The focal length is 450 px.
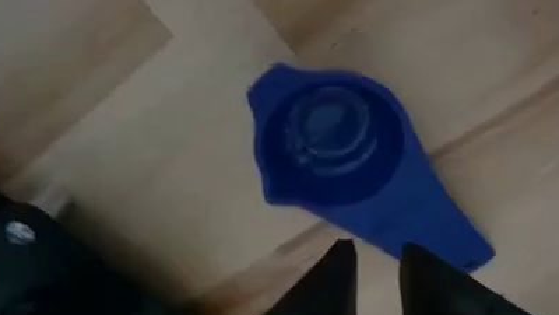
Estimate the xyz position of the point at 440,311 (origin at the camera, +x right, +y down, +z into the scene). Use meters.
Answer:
(0.027, 0.026, 0.072)

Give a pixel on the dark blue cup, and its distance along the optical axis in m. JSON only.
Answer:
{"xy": [338, 154], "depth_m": 0.167}

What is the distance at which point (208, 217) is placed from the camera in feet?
0.65

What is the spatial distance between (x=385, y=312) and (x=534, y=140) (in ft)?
0.36

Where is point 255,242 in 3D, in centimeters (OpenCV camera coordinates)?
(-1.0, 3.8, 20.3)

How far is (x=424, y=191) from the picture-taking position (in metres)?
0.16

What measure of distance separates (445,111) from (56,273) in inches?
6.37

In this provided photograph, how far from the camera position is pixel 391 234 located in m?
0.17

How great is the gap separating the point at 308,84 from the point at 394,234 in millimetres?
69

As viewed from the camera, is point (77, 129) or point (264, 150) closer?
point (264, 150)

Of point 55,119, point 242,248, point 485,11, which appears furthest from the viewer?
point 242,248

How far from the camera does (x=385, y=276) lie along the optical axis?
0.21 meters

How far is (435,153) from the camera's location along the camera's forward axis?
17.7 cm

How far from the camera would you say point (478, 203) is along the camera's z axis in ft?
0.61

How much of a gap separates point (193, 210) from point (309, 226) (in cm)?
5.0

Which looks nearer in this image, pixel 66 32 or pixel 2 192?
pixel 66 32

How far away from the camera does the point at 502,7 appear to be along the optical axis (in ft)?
0.49

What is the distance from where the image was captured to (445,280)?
0.255 ft
